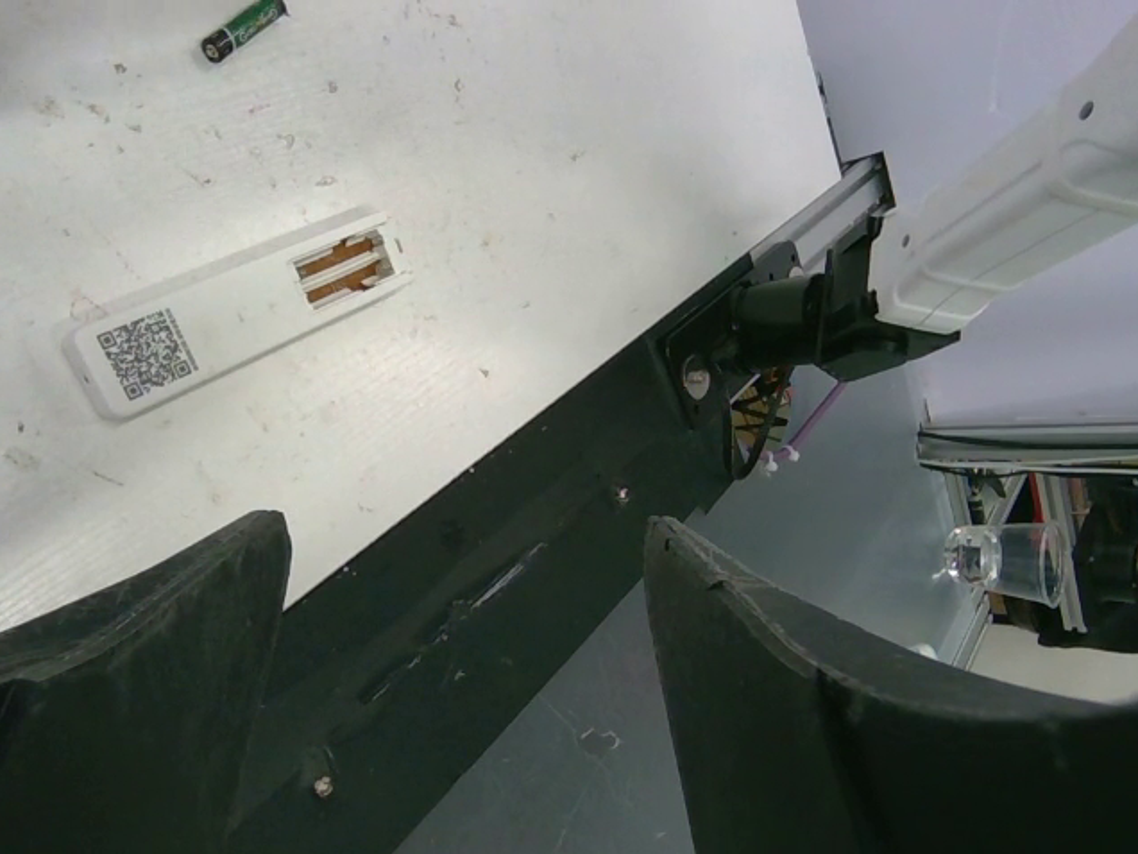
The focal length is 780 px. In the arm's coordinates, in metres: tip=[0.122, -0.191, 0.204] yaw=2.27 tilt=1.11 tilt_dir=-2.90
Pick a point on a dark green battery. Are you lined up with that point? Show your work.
Dark green battery: at (213, 52)
Spot straight below the gripper: (135, 498)
Gap right in the image ≈ 0.023 m
Gap up in the image ≈ 0.182 m
Image right, in the arm's axes = (cos(yaw), sin(yaw)) = (cos(2.27), sin(2.27)) = (-0.644, 0.765)
Image up, in the arm's axes = (-sin(yaw), cos(yaw)) = (-0.765, -0.644)
Move = gap right × image right + gap up × image up = 0.023 × (-0.644, 0.765) + 0.182 × (-0.765, -0.644) = (-0.154, -0.100) m
Target = tip + move = (0.122, -0.191) + (-0.154, -0.100) = (-0.032, -0.291) m
Length of the move = √((-0.154)² + (-0.100)²) = 0.184 m
Lined up (within 0.02 m)? 0.184 ≥ 0.02, so no
